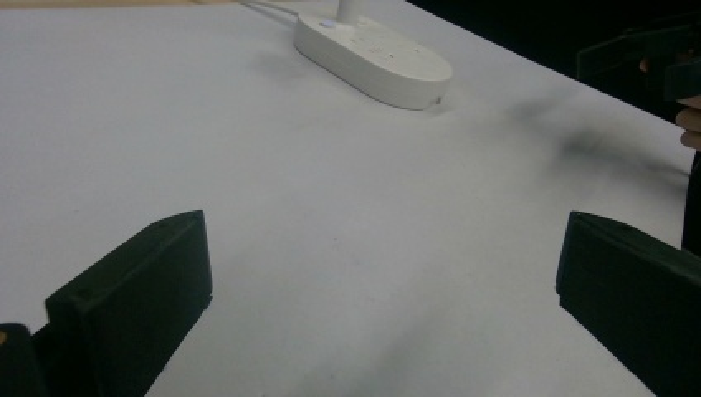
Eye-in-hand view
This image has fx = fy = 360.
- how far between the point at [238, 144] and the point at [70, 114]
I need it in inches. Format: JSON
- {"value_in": 4.1}
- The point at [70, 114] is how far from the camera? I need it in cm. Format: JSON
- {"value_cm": 22.3}
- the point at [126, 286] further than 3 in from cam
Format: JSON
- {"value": false}
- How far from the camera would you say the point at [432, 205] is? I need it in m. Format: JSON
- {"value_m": 0.239}
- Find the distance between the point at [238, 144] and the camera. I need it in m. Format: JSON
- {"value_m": 0.240}
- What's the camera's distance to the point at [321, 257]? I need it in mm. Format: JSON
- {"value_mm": 188}
